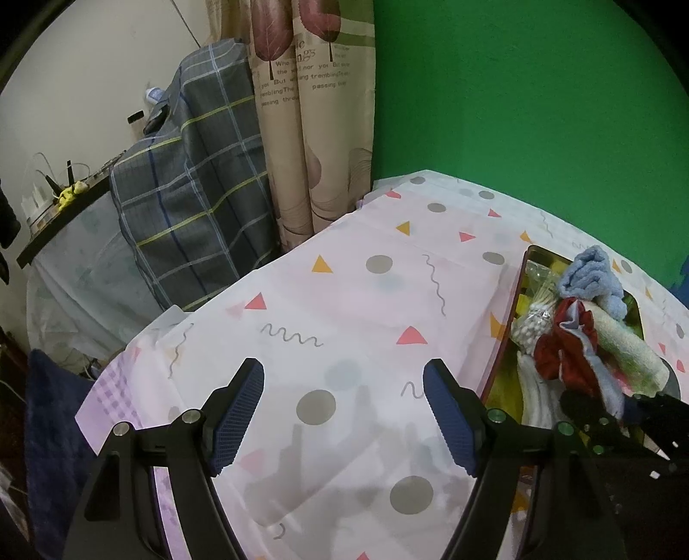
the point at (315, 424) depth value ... 8 inches.
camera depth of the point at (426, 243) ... 13 inches.
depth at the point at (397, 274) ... 12 inches.
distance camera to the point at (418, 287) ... 11 inches.
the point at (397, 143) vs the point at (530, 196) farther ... The point at (397, 143).
